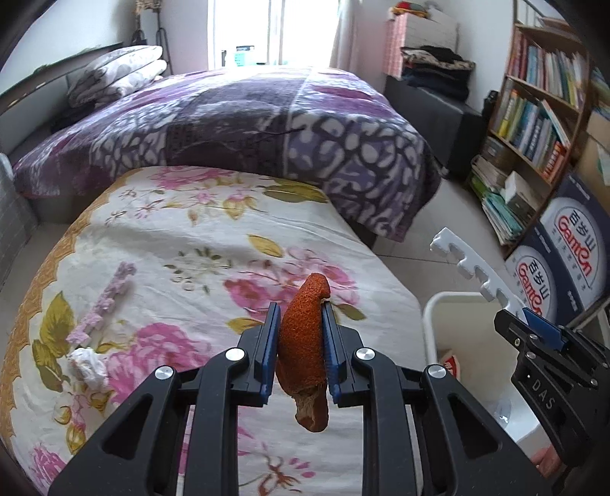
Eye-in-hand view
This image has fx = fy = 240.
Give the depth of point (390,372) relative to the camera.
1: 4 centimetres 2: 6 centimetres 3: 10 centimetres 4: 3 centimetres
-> 2
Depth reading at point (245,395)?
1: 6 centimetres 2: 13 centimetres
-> 1
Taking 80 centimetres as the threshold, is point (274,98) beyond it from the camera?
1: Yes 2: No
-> 2
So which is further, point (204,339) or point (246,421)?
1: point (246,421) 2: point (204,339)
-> 2
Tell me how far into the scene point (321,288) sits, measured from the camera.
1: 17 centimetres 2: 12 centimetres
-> 2
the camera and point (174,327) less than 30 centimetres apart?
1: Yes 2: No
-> 1
